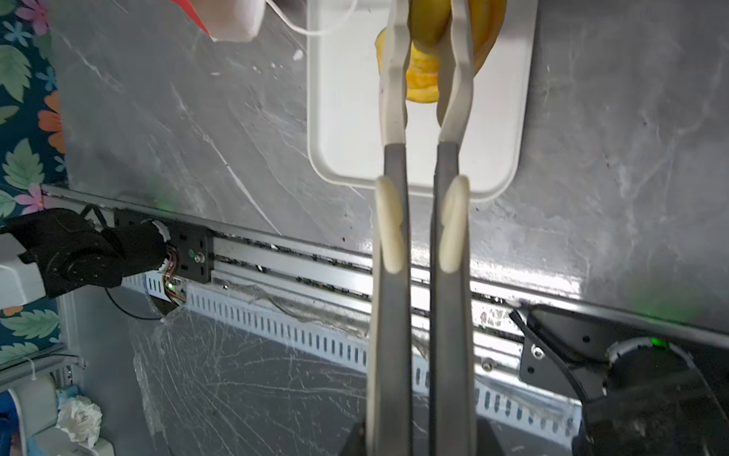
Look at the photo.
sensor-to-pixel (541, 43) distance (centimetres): 27.7
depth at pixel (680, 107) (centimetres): 23.4
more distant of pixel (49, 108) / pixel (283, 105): pixel (49, 108)
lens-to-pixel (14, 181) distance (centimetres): 71.4
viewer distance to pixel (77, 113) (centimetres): 64.5
